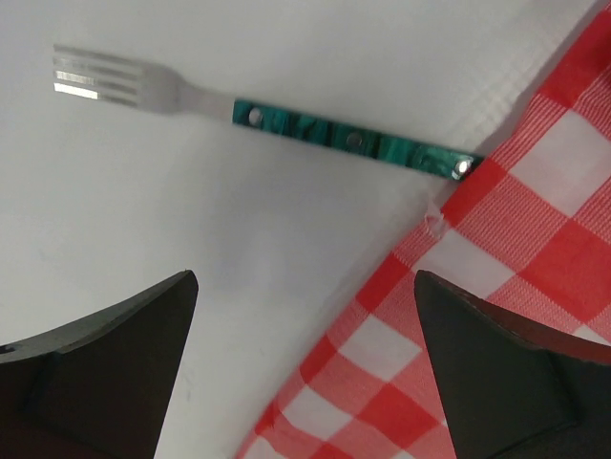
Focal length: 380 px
As the wrist camera sees it, which direction, left or right, takes the gripper away from contact with the teal handle? Left.
Which side edge of the image is the teal handle close to, right or left? Right.
